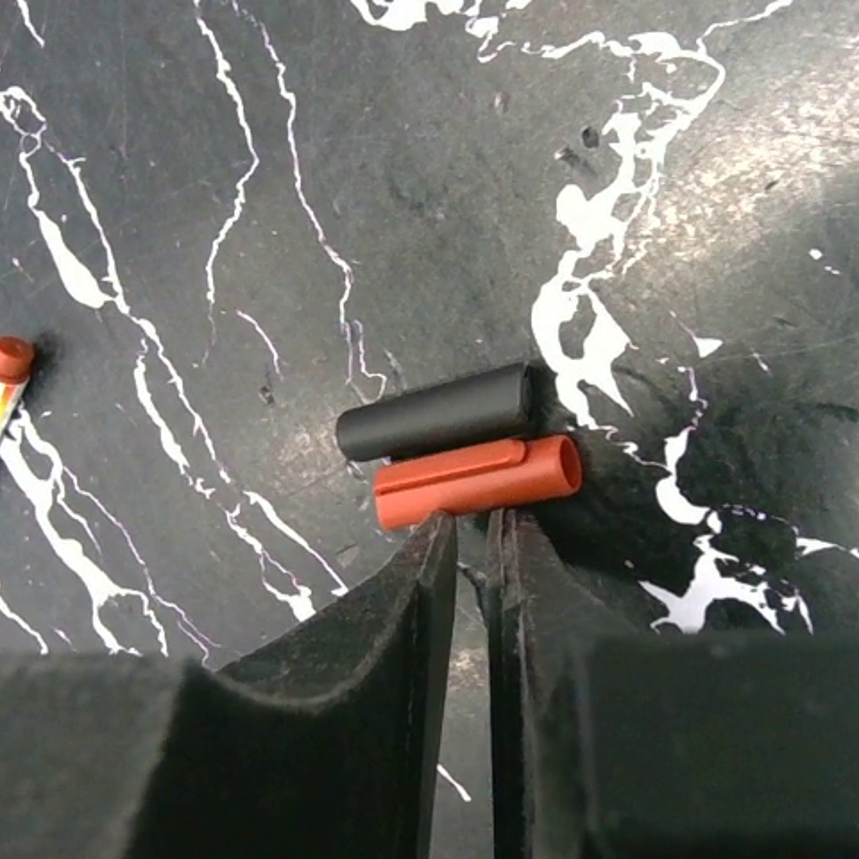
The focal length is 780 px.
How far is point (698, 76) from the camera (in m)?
0.12
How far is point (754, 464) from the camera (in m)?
0.13
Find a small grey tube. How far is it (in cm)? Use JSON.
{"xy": [473, 410], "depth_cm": 14.1}
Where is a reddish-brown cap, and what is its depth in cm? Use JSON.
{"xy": [9, 357], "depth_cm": 18.4}
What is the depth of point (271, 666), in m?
0.07
